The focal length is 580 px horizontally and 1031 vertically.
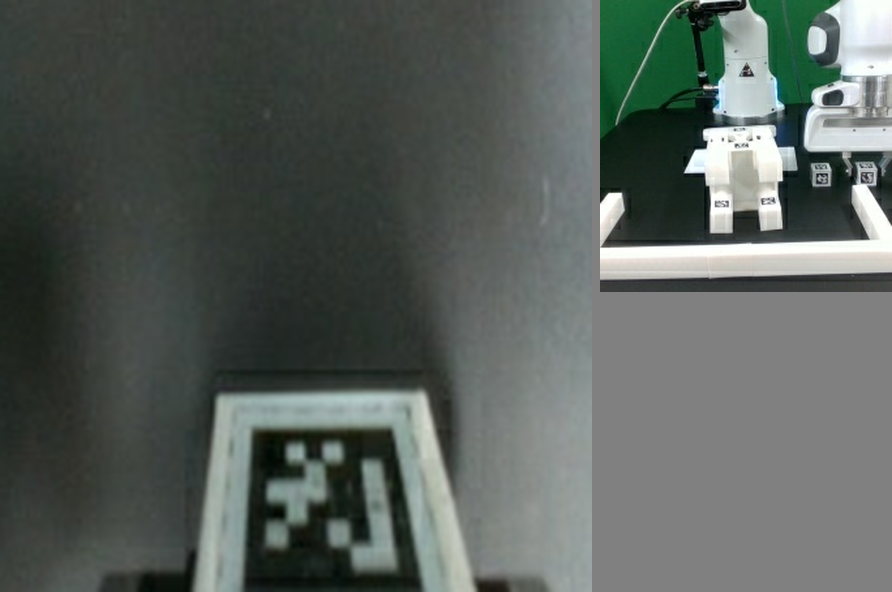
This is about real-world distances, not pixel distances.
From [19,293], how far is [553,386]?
7.7cm

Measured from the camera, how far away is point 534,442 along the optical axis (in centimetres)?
9.0

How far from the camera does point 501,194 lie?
3.18 inches

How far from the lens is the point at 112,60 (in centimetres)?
7.5

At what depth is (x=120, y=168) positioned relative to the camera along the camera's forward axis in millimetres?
78

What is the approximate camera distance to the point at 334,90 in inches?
3.03

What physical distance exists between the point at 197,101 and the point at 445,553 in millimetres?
44

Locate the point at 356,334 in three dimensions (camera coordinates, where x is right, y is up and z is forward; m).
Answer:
(0.009, -0.003, 0.085)

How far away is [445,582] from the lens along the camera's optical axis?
6.2 cm

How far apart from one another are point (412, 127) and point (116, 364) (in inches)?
1.81

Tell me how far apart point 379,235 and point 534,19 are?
0.03m

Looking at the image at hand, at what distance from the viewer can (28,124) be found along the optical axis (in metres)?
0.08

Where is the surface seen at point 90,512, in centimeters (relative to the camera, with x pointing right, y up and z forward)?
(-3.2, -1.9, 9.0)

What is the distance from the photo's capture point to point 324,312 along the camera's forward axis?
0.275 ft

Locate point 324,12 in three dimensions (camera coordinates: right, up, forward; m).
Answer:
(0.004, 0.020, 0.075)

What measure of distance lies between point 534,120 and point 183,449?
56 millimetres

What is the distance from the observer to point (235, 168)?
0.259ft
